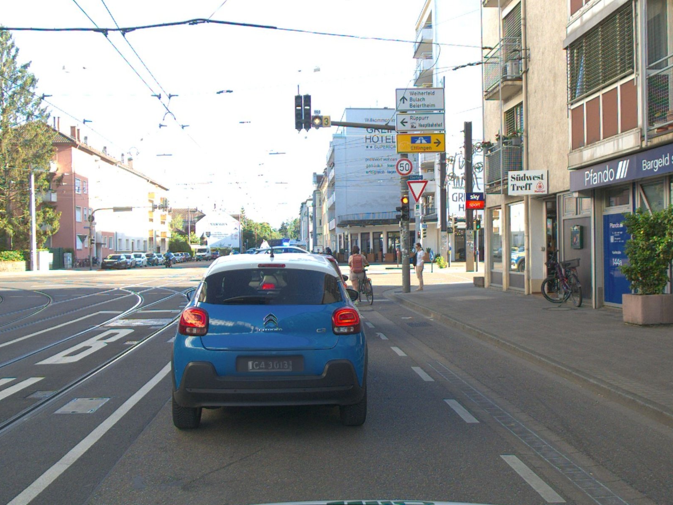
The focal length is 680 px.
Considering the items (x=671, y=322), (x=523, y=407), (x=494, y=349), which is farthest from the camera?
(x=671, y=322)

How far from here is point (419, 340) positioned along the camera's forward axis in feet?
39.4

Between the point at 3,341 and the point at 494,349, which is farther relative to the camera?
the point at 3,341

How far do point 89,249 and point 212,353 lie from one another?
73288 mm

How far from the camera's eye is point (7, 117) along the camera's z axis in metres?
56.0

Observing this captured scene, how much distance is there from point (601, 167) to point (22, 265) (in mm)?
55696

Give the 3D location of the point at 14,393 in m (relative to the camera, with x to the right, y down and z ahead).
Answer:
(-3.50, 1.46, 7.43)

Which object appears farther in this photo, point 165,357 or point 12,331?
point 12,331

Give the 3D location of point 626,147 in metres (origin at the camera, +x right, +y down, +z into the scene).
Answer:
(5.27, -1.81, 12.27)

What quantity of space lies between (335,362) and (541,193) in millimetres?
13425

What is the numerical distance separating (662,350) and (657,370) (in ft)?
4.16

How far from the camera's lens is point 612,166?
13.1m

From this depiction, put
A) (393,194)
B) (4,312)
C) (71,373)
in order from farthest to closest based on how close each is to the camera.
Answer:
(393,194), (4,312), (71,373)

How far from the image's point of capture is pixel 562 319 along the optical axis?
42.1 feet

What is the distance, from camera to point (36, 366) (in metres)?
9.16

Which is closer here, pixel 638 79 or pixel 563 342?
pixel 563 342

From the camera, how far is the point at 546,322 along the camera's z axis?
1261 centimetres

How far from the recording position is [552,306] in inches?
597

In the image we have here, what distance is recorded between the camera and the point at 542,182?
57.5 ft

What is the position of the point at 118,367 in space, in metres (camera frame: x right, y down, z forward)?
(-2.89, 1.45, 9.03)

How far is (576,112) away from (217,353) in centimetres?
1134

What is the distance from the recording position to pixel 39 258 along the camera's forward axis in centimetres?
5988

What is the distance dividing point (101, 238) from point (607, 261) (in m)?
71.4
